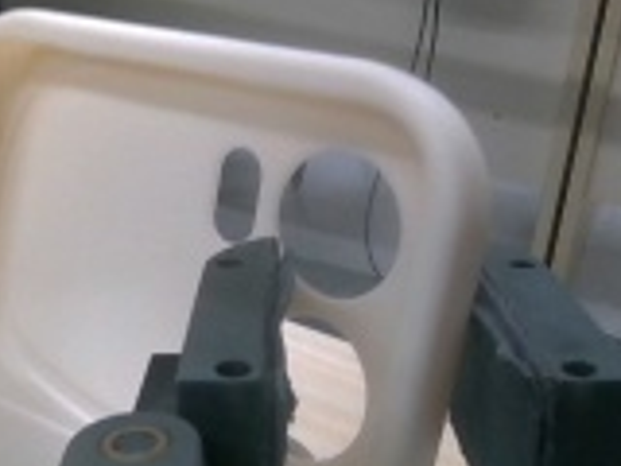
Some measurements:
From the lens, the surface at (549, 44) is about 124.1 cm away.
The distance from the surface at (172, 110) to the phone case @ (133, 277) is 2.1 cm.
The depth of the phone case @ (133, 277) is 10.3 cm.
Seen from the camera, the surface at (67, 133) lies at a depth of 10.5 cm.
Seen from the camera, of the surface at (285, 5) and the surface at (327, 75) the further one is the surface at (285, 5).
